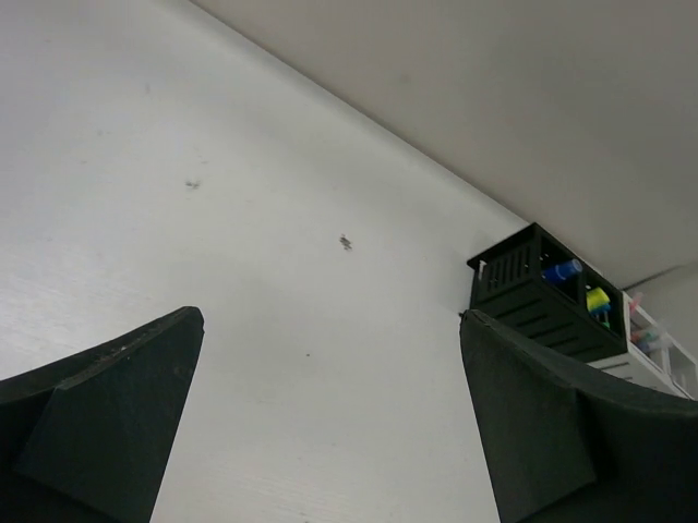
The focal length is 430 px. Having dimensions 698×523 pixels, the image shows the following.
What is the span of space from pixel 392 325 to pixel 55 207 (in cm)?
37.7

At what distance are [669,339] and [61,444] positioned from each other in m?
0.788

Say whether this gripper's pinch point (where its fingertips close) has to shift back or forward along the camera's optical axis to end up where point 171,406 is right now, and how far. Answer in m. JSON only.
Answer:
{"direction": "back", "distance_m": 0.024}

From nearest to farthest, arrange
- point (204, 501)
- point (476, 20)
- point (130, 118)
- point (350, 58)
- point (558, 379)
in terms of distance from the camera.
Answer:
point (558, 379)
point (204, 501)
point (130, 118)
point (476, 20)
point (350, 58)

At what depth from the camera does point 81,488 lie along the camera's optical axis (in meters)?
0.084

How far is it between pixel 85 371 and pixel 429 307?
0.522 meters

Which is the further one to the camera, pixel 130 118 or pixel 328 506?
pixel 130 118

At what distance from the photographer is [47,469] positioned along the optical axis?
74 millimetres

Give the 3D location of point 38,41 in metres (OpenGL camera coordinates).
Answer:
(-0.323, 0.239, -0.445)

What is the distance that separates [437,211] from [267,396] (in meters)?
0.412

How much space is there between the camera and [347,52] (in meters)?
0.613

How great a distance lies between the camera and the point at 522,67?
590 millimetres

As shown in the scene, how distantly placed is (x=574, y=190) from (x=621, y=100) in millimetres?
178

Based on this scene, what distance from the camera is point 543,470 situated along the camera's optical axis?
87 millimetres

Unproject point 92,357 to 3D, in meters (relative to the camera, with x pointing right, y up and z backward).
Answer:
(-0.058, -0.021, -0.097)

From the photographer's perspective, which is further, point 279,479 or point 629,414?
point 279,479

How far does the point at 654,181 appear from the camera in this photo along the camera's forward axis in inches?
28.05

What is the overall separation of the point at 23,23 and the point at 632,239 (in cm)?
100.2

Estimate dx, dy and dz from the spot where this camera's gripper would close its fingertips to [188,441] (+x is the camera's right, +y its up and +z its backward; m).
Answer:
(-0.128, -0.131, -0.211)

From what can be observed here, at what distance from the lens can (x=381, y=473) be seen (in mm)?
441

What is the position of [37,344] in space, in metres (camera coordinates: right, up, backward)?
(-0.243, -0.061, -0.334)

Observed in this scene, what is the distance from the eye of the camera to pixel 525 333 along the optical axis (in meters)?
0.592

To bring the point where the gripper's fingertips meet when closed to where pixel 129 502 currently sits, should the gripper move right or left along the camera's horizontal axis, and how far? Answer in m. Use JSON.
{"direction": "left", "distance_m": 0.047}

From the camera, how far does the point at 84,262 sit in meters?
0.377

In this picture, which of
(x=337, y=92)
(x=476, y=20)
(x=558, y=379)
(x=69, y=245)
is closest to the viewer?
(x=558, y=379)

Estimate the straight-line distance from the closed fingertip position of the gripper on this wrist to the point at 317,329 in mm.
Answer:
331

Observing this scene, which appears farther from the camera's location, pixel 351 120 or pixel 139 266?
pixel 351 120
